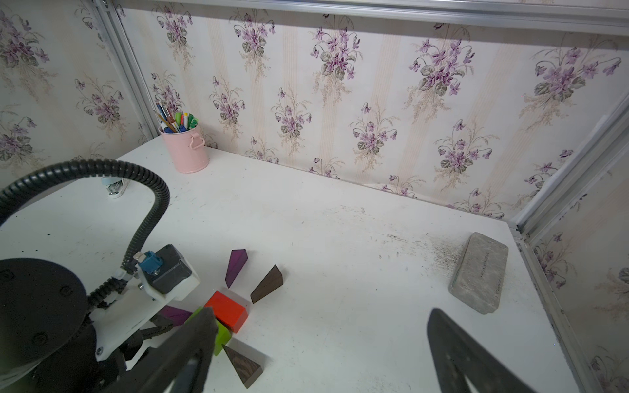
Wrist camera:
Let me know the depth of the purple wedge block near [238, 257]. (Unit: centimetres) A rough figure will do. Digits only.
41
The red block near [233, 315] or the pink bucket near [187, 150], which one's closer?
red block
